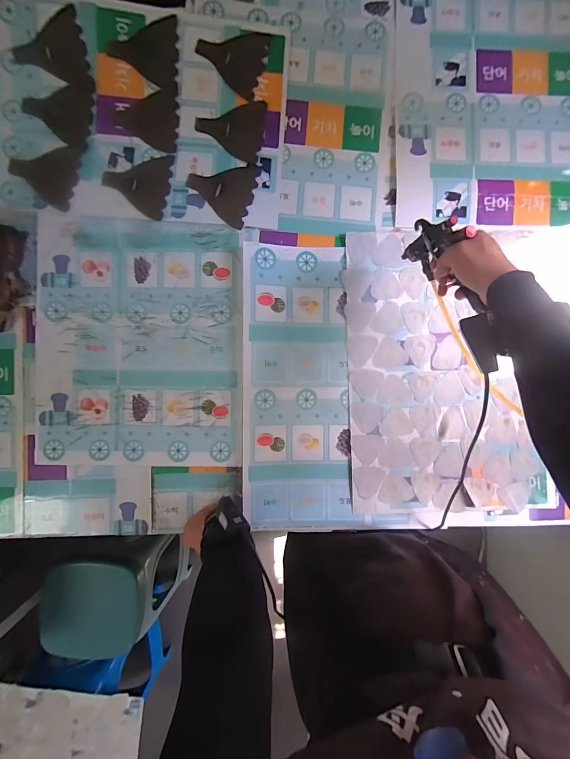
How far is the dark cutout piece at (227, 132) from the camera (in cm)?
60.3
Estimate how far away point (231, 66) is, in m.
0.594
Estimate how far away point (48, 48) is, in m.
0.568
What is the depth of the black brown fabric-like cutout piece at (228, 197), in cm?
60.0
